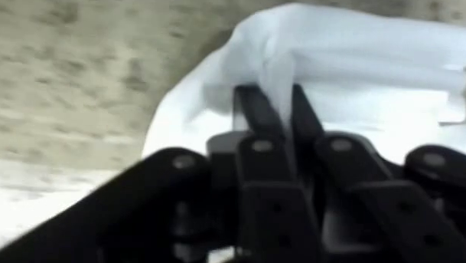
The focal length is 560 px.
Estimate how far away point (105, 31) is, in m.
0.19
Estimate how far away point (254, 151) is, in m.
0.13
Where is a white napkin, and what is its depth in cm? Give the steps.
Pixel: (378, 67)
Edges: (183, 79), (465, 86)
Span in the image = √((465 - 183)² + (86 - 79)²) = 282 px
True span ≈ 9.0 cm
Depth = focal length · true span / span in the image = 560 · 9.0 / 282 = 17.9 cm
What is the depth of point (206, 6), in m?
0.19
